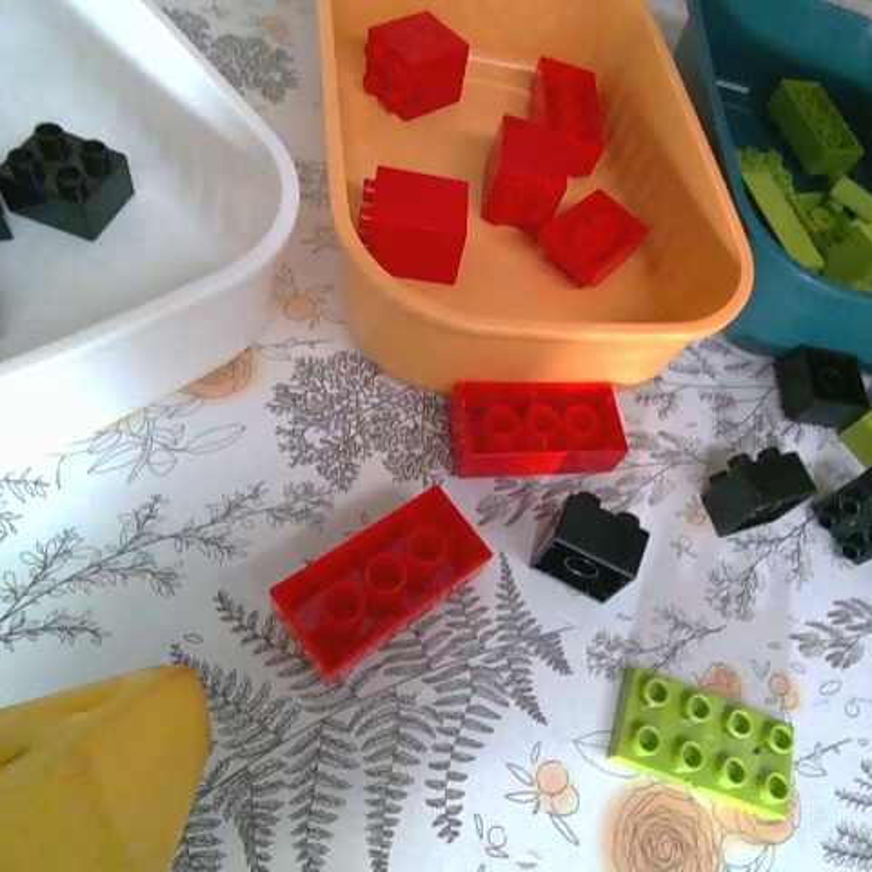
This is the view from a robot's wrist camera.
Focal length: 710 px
Comparing the lime-green brick at (680, 734) with the orange tub at (656, 162), which one lies farther from the fingertips of the gripper?
The orange tub
Camera directions only: what left/right, up/down and forward/back move takes the lime-green brick at (680, 734) to the lime brick at (802, 109)? No need to be exact.
Right: 11 cm, up: 30 cm and forward: 20 cm
